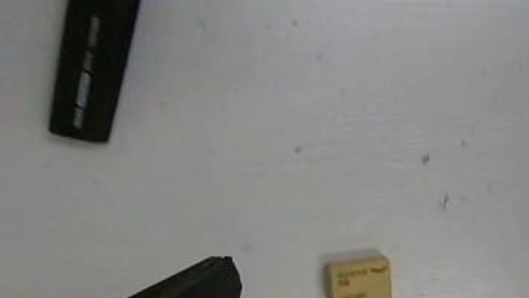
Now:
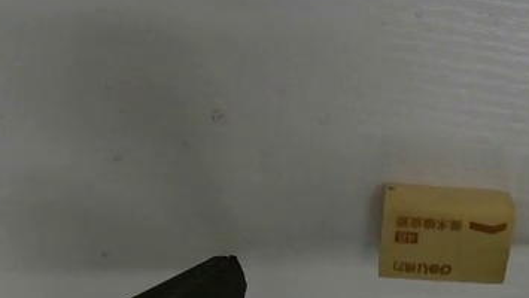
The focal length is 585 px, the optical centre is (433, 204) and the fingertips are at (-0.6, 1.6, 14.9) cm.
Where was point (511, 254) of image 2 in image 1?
[392, 282]
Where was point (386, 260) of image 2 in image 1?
[336, 296]
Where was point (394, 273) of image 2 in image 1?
out of view
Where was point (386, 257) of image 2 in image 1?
[335, 295]
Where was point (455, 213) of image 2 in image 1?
[362, 266]
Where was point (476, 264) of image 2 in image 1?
[377, 289]
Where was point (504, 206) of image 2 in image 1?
[383, 259]
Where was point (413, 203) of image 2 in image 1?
[342, 266]
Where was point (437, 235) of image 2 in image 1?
[357, 278]
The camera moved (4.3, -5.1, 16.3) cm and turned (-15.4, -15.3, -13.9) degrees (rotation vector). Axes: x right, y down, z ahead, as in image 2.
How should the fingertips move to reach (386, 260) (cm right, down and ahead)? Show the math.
In image 1: (336, 296)
Lens distortion: small
With the camera's turn undone = (336, 296) rotated by (15.4, 15.3, 13.9) degrees = (493, 131)
Shift in y = 131 - 260 = -129 px
Pixels from centre = 131 - 204 = -73 px
Depth = (focal length × move down - pixels from centre × move ahead) / shift = (585 × (-5.1) - (-73) × 16.3) / (-129) = (-2983.5 - (-1189.9)) / (-129) = -1793.6 / (-129) = 13.9 cm
Right of the camera = (x - centre x) × depth / focal length = (386 - 433) × 13.9 / 585 = -1.1 cm
Down from the camera = (y - centre y) × depth / focal length = (260 - 204) × 13.9 / 585 = 1.3 cm
Offset = (right, down, depth) - fingertips = (-1.1, 1.3, 13.9) - (-0.6, 1.6, 14.9) = (-0.5, -0.3, -1.0) cm
Between the fingers? maybe
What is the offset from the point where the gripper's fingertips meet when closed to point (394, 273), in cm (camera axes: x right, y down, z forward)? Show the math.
In image 1: out of view, so can't triangulate
Depth ≈ 14.5 cm
Right of the camera = (x - centre x) × depth / focal length = (394 - 433) × 14.5 / 585 = -1.0 cm
Down from the camera = (y - centre y) × depth / focal length = (273 - 204) × 14.5 / 585 = 1.7 cm
Offset = (right, down, depth) - fingertips = (-1.0, 1.7, 14.5) - (-0.6, 1.6, 14.9) = (-0.4, 0.1, -0.4) cm
Between the fingers? yes
